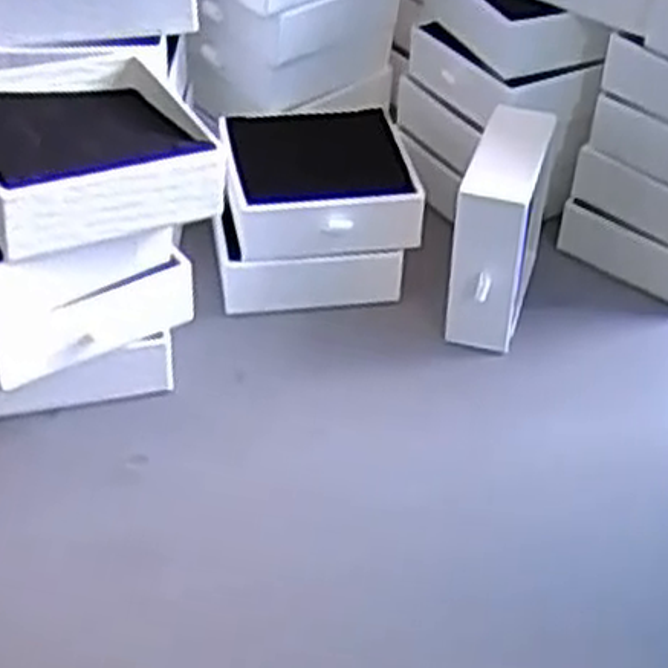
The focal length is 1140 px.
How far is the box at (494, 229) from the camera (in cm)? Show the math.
Edges: (517, 107), (476, 350)
True span ≈ 12.2 cm
Apparent span = sqrt((517 - 476)^2 + (350 - 107)^2) = 246 px
Distance from the camera = focal length * true span / apparent span = 1140 * 12.2 / 246 = 56.5 cm
